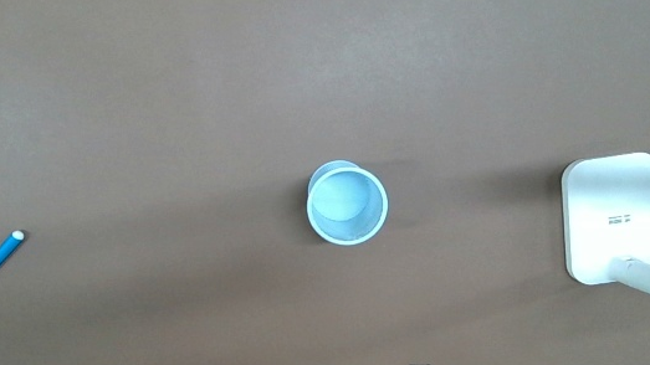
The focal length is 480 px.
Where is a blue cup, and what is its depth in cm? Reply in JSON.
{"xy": [347, 198], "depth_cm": 62.4}
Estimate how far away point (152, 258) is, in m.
0.651
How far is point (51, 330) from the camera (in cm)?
66.9
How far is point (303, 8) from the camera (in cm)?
59.5
